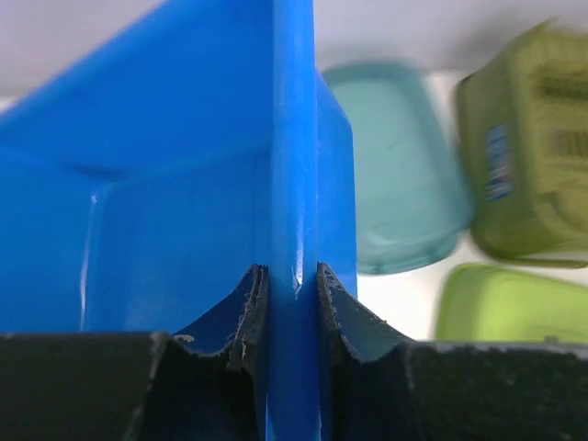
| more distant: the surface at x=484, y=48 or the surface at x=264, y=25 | the surface at x=484, y=48 |
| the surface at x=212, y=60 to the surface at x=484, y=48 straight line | 26.9 inches |
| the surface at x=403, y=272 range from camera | 23.0 inches |
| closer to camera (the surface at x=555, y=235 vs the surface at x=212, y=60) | the surface at x=212, y=60 |
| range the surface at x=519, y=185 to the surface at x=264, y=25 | 18.8 inches |
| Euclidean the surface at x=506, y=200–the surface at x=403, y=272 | 7.4 inches |
